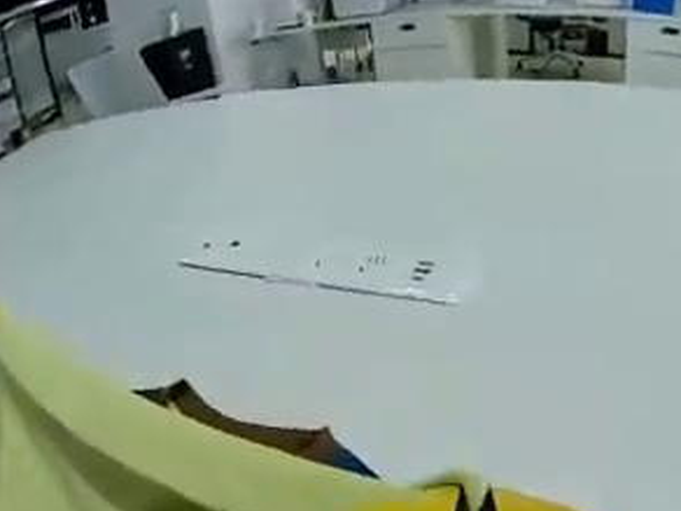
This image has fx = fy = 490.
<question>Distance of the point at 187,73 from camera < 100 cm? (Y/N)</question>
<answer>N</answer>
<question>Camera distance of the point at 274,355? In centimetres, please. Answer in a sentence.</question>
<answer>Looking through the camera, the point at 274,355 is about 33.6 cm away.</answer>
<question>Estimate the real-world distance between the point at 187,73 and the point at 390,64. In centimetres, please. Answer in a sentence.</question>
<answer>In the real scene, the point at 187,73 and the point at 390,64 are separated by 113.8 cm, point to point.</answer>
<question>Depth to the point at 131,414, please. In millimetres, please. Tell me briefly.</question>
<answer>The point at 131,414 is at a depth of 171 mm.</answer>
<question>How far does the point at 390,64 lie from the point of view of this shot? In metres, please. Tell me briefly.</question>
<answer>The point at 390,64 is at a depth of 2.201 m.</answer>
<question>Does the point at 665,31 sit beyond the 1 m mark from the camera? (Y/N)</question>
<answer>Y</answer>
